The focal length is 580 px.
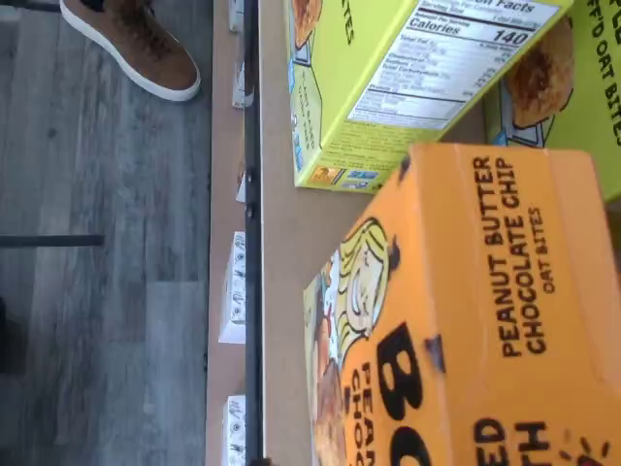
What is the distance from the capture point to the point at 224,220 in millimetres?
963

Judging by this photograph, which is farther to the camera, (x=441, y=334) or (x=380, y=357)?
(x=380, y=357)

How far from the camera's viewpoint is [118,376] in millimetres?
920

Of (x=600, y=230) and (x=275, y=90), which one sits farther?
(x=275, y=90)

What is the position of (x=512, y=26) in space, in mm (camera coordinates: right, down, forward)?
(59, -66, 179)

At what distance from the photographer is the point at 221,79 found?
1.05 meters

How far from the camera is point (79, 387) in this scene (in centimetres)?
90.3

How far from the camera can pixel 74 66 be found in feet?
3.54

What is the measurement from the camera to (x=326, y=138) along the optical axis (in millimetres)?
245

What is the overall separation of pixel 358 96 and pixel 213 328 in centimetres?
73.5

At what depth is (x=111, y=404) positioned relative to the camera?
0.90 meters

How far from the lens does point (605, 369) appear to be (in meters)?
0.13

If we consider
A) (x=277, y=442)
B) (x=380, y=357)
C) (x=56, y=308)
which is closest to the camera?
(x=380, y=357)

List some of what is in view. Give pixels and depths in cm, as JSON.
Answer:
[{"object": "brown shoe", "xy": [131, 44], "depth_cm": 103.6}]

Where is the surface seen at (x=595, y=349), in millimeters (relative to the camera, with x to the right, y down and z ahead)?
(61, 23, 129)

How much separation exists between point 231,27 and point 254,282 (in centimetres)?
88.2

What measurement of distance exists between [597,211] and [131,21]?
3.421ft

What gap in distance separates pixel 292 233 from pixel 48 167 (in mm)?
859
